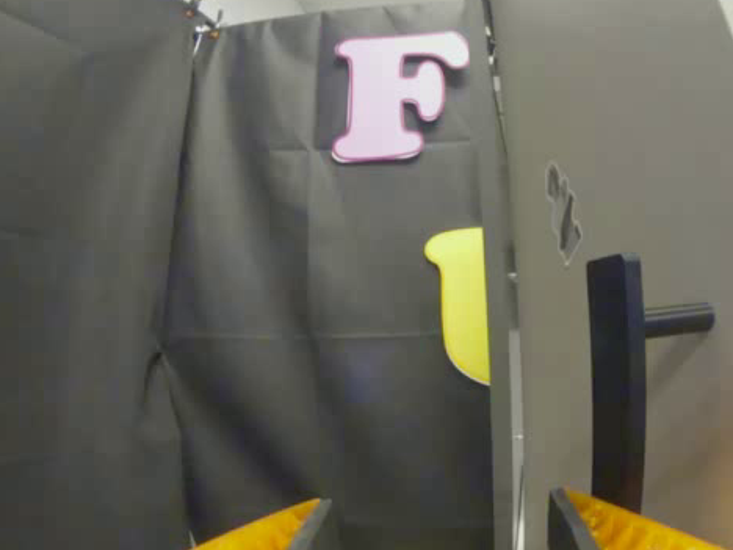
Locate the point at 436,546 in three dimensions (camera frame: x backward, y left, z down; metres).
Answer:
(-0.801, -0.108, 0.574)

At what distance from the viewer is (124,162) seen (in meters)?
0.868

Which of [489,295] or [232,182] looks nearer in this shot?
[489,295]

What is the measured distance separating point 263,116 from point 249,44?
0.255 m

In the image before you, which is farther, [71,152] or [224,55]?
[224,55]

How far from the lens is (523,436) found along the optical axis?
326mm

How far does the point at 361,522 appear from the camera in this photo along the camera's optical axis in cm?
82.3

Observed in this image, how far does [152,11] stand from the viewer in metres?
0.934

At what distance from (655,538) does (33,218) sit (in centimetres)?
85.7

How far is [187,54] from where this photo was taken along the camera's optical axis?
1.049 m

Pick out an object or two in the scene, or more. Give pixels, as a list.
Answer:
- black handle (617,383)

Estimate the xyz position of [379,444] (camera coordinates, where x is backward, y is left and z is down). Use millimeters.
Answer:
(-824, -15, 333)

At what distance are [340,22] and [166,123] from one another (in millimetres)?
473

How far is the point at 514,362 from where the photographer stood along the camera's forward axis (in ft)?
1.106

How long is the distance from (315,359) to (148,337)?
12.79 inches

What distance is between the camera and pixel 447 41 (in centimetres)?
94.9

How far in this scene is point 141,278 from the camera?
886 mm

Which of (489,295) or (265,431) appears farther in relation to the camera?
(265,431)
